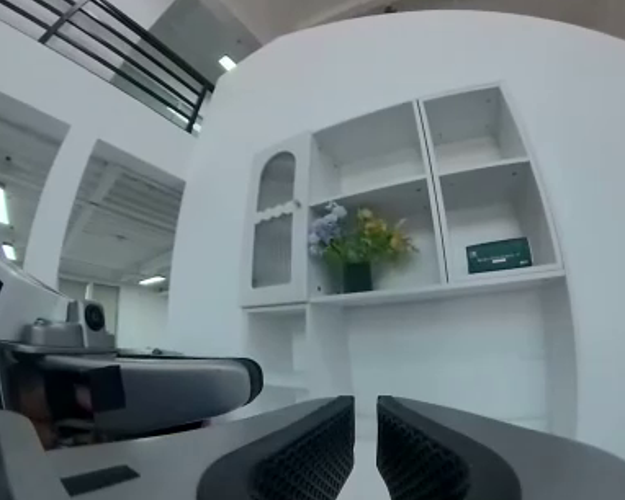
<question>Does the camera see the point at [364, 107] from a shorter distance than the point at [349, 242]?</question>
<answer>no</answer>
<question>Which of the point at [519, 319] and the point at [231, 227] is at the front, depth-wise?</question>
<answer>point at [519, 319]</answer>
<question>camera to the point at [257, 118] distance pls
(Unit: centimetres)</question>
<answer>165.6</answer>
<question>Tell me the distance from the viewpoint to the point at [571, 87]. (Unit: centimetres)</question>
<answer>57.4</answer>
